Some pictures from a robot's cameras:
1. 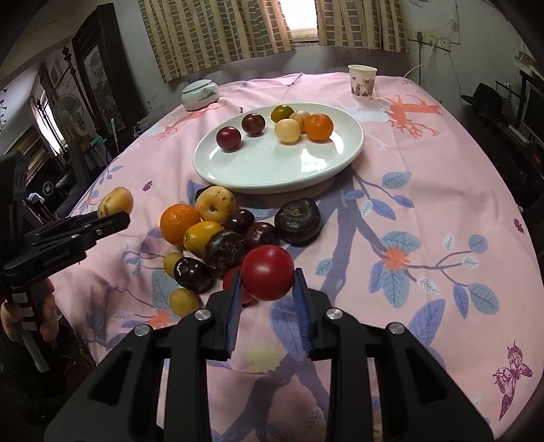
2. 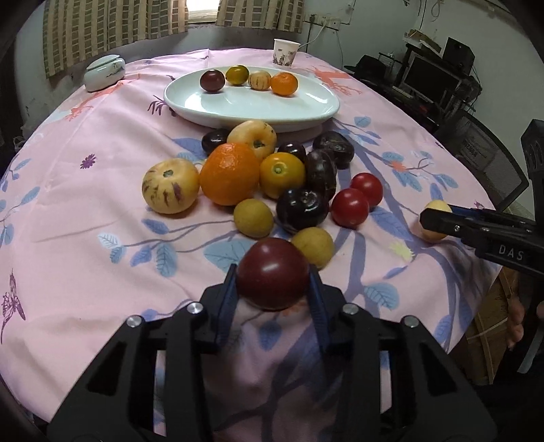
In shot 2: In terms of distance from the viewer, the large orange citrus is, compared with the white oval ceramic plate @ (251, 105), closer.
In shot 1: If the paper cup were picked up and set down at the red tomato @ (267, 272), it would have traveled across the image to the left.
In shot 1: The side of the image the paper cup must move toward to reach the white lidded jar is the left.
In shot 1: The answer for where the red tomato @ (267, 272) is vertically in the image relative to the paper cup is down.
